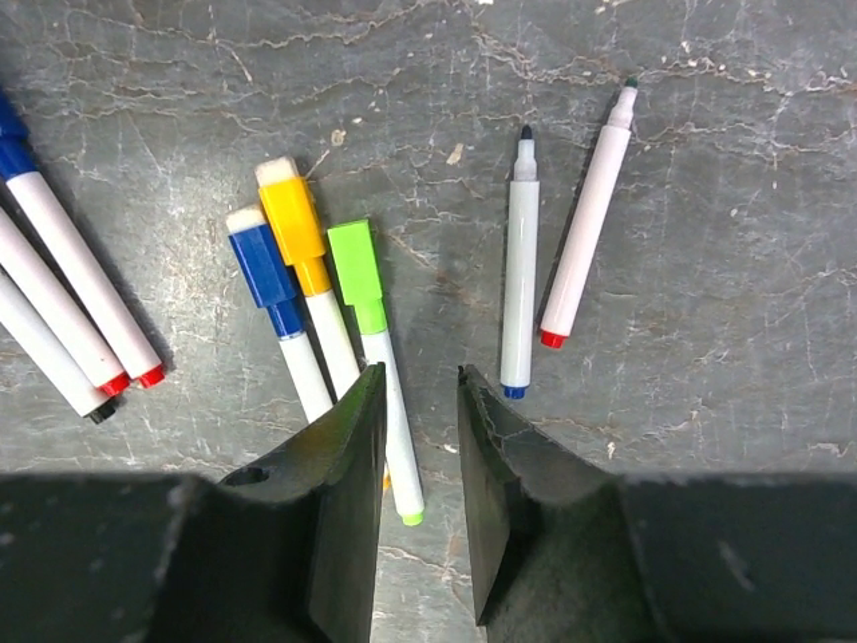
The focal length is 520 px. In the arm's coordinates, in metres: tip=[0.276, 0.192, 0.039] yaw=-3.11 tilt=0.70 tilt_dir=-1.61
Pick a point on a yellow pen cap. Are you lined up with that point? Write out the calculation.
Yellow pen cap: at (284, 190)
Where the gripper would land if lowered vertically: (417, 356)
Offset right in the image ≈ -0.038 m
Offset up in the image ≈ 0.054 m
Image right, in the arm's axes = (cos(yaw), sin(yaw)) = (cos(-3.11), sin(-3.11)) = (-1.000, -0.032)
Image up, in the arm's axes = (-sin(yaw), cos(yaw)) = (0.032, -1.000)
Move = offset right × image right + offset up × image up = -0.038 × (-1.000, -0.032) + 0.054 × (0.032, -1.000) = (0.040, -0.053) m
Goal = tip + move = (0.276, 0.192) + (0.040, -0.053) = (0.316, 0.139) m
Distance to move = √(0.040² + (-0.053)²) = 0.066 m
Lined up (within 0.02 m)? 0.066 ≥ 0.02, so no
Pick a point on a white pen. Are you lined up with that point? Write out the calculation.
White pen: at (613, 137)
Where the gripper would land if lowered vertically: (417, 356)
Offset right in the image ≈ 0.060 m
Offset up in the image ≈ 0.071 m
Image right, in the arm's axes = (cos(yaw), sin(yaw)) = (cos(-3.11), sin(-3.11)) = (-1.000, -0.032)
Image up, in the arm's axes = (-sin(yaw), cos(yaw)) = (0.032, -1.000)
Move = offset right × image right + offset up × image up = 0.060 × (-1.000, -0.032) + 0.071 × (0.032, -1.000) = (-0.058, -0.073) m
Goal = tip + move = (0.276, 0.192) + (-0.058, -0.073) = (0.218, 0.119) m
Distance to move = √((-0.058)² + (-0.073)²) = 0.093 m
Lined up (within 0.02 m)? 0.093 ≥ 0.02, so no
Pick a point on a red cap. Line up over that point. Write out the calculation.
Red cap: at (552, 340)
Where the gripper would land if lowered vertically: (417, 356)
Offset right in the image ≈ 0.044 m
Offset up in the image ≈ 0.007 m
Image right, in the arm's axes = (cos(yaw), sin(yaw)) = (cos(-3.11), sin(-3.11)) = (-1.000, -0.032)
Image up, in the arm's axes = (-sin(yaw), cos(yaw)) = (0.032, -1.000)
Move = offset right × image right + offset up × image up = 0.044 × (-1.000, -0.032) + 0.007 × (0.032, -1.000) = (-0.044, -0.008) m
Goal = tip + move = (0.276, 0.192) + (-0.044, -0.008) = (0.232, 0.184) m
Distance to move = √((-0.044)² + (-0.008)²) = 0.045 m
Lined up before moving (within 0.02 m)? 0.045 ≥ 0.02, so no
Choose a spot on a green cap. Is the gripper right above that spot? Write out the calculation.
Green cap: at (352, 251)
Where the gripper would land if lowered vertically: (417, 356)
Offset right in the image ≈ -0.019 m
Offset up in the image ≈ 0.037 m
Image right, in the arm's axes = (cos(yaw), sin(yaw)) = (cos(-3.11), sin(-3.11)) = (-1.000, -0.032)
Image up, in the arm's axes = (-sin(yaw), cos(yaw)) = (0.032, -1.000)
Move = offset right × image right + offset up × image up = -0.019 × (-1.000, -0.032) + 0.037 × (0.032, -1.000) = (0.020, -0.036) m
Goal = tip + move = (0.276, 0.192) + (0.020, -0.036) = (0.296, 0.156) m
Distance to move = √(0.020² + (-0.036)²) = 0.041 m
Lined up (within 0.02 m)? 0.041 ≥ 0.02, so no
